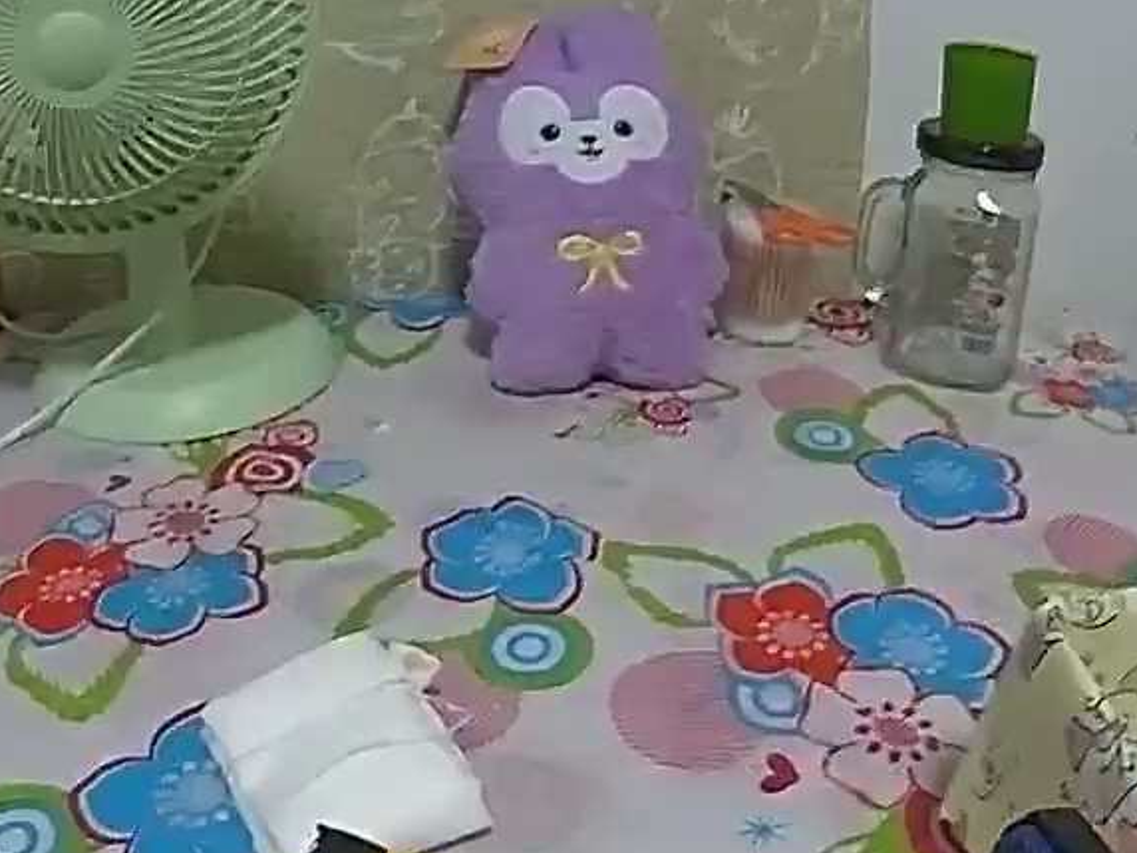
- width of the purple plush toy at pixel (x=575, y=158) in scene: 0.127 m
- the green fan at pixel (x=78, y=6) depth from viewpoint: 0.468 m
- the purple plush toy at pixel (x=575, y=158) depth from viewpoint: 0.633 m
